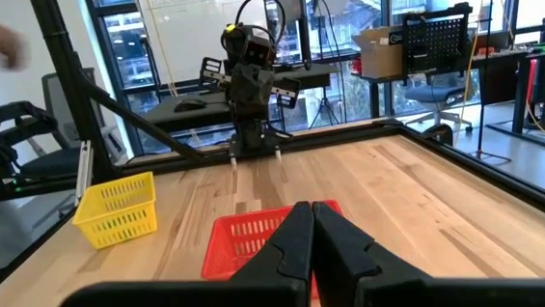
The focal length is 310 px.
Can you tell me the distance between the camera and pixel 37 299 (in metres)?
0.377

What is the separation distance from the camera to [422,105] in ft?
11.887

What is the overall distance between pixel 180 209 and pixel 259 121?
0.298 metres

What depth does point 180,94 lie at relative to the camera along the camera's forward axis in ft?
10.619

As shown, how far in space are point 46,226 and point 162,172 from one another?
241.3 centimetres

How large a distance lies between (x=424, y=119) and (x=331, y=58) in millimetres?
1275

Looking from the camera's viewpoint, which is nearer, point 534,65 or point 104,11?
point 534,65

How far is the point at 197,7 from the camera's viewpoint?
301.5 centimetres

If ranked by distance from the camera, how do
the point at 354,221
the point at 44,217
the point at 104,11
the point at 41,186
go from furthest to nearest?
the point at 104,11
the point at 44,217
the point at 41,186
the point at 354,221

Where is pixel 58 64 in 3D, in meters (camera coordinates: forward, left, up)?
(0.663, 0.443, 0.185)

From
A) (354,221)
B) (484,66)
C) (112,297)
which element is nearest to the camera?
(112,297)

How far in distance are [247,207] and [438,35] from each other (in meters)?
2.239

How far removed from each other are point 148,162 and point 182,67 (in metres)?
2.556

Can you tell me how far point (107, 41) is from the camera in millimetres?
3371

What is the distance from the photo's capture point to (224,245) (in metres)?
0.367

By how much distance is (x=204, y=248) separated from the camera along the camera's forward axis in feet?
1.405

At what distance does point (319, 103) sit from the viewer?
11.626 ft

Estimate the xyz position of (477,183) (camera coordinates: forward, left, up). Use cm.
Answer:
(48.2, -32.9, -4.9)

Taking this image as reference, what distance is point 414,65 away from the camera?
222.3 centimetres

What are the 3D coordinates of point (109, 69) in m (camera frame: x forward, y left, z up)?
(3.395, 1.732, 0.887)

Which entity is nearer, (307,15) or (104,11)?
(307,15)

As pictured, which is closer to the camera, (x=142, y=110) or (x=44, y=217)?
(x=44, y=217)

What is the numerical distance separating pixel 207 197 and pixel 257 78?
237mm
